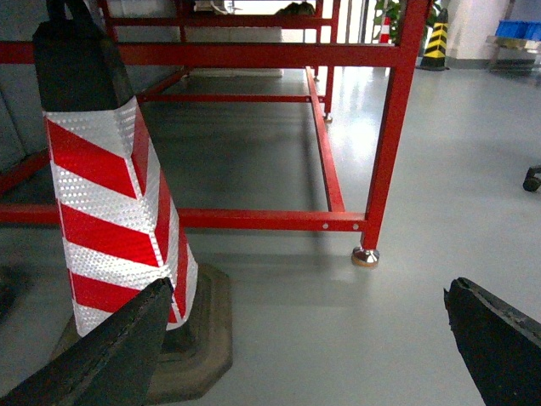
1. distance camera the surface at (248, 302)
~85.1 cm
2. Please report the distance between the lens and the surface at (204, 278).
~86.6 cm
3. Can you tell me which is farther away, the surface at (412, 41) or the surface at (83, 163)?
The surface at (412, 41)
4. Guess how far the surface at (497, 395) is from the lens.
~7.6 cm
5. please estimate depth for the surface at (46, 76)
~46.5 cm
